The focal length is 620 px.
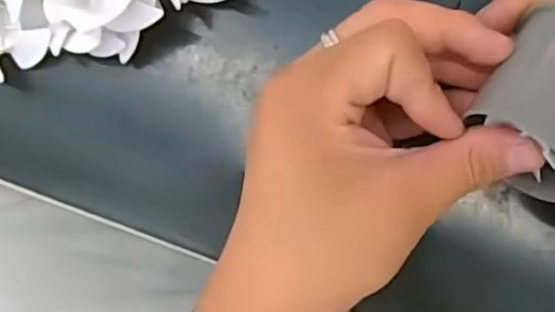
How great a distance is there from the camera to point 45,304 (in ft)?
1.365

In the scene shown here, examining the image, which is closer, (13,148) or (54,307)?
(13,148)

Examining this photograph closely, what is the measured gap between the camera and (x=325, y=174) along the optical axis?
20.6 cm

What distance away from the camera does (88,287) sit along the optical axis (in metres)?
0.416

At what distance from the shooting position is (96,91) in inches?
11.56

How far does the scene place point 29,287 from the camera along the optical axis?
1.374ft

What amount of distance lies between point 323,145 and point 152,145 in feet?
0.378

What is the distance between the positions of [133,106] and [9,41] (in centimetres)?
5.3

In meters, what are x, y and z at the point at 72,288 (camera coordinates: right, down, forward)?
(-0.118, 0.081, 0.416)

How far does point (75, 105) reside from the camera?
0.970 feet

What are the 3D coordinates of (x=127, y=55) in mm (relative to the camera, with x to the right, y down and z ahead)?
(-59, -42, 282)

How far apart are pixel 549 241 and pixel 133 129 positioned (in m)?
0.196

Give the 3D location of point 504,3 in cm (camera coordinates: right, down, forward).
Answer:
(8.4, -5.7, 21.7)

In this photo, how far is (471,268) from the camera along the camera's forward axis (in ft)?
0.902

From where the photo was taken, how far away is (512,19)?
0.702ft

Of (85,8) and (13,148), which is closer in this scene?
(85,8)

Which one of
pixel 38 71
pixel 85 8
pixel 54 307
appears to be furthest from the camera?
pixel 54 307

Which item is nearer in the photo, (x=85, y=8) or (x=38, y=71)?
(x=85, y=8)

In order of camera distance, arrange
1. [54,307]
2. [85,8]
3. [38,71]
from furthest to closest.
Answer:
1. [54,307]
2. [38,71]
3. [85,8]

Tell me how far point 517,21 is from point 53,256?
1.056 ft

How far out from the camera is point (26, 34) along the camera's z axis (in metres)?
0.290

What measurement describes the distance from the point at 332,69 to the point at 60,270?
28.3 centimetres

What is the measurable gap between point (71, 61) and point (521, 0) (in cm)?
19.2
